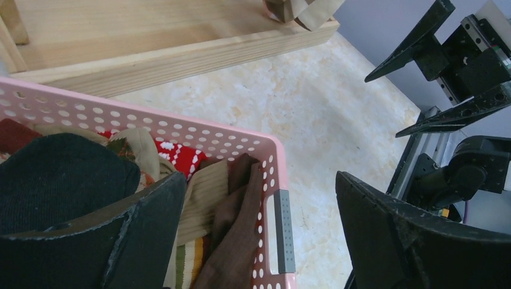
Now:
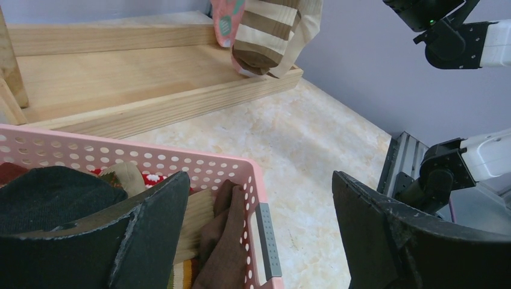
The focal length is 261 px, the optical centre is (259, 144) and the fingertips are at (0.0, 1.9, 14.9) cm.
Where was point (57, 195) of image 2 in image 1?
[64, 172]
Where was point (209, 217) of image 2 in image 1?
[223, 190]
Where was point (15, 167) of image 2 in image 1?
[17, 126]
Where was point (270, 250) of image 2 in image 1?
[286, 244]
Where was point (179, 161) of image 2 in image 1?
[197, 131]
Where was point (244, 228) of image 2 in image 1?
[259, 209]
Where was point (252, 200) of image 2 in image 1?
[271, 182]
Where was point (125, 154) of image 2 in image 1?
[138, 120]
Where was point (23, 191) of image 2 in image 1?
[27, 162]
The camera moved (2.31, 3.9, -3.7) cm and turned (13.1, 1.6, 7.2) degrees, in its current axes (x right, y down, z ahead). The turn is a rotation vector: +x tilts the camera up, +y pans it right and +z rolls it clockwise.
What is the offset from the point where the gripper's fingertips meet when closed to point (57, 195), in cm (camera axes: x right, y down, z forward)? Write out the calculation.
Same point in image 1: (64, 172)
Lens distortion: small
Without the rotation = (64, 172) rotated by (-13.1, -1.6, -7.2) degrees = (48, 264)
Disparity in y = 264 − 195 = 69 px
Pixels from centre = 264 − 144 = 120 px
Depth = (focal length × move down − pixels from centre × move ahead) / disparity = (261 × 3.9 − 120 × (-3.7)) / 69 = (1017.9 − (-444)) / 69 = 1461.9 / 69 = 21.2 cm
Right of the camera ≈ -16.7 cm
Down from the camera ≈ 4.2 cm
From the fingertips = (right, down, depth) − fingertips = (-16.7, 4.2, 21.2) − (0.0, 1.9, 14.9) = (-16.7, 2.3, 6.3) cm
Is that point where the fingertips would close? no
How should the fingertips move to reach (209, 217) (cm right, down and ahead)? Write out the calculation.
Same point in image 1: (223, 190)
Lens distortion: small
Without the rotation = (223, 190) rotated by (-13.1, -1.6, -7.2) degrees = (223, 261)
Disparity in y = 261 − 217 = 44 px
Pixels from centre = 261 − 144 = 117 px
Depth = (focal length × move down − pixels from centre × move ahead) / disparity = (261 × 3.9 − 117 × (-3.7)) / 44 = (1017.9 − (-432.9)) / 44 = 1450.8 / 44 = 33.0 cm
Right of the camera = (x − centre x) × depth / focal length = (209 − 259) × 33.0 / 261 = -6.3 cm
Down from the camera = (y − centre y) × depth / focal length = (217 − 144) × 33.0 / 261 = 9.2 cm
From the fingertips = (right, down, depth) − fingertips = (-6.3, 9.2, 33.0) − (0.0, 1.9, 14.9) = (-6.3, 7.3, 18.1) cm
Is that point where the fingertips would close? no
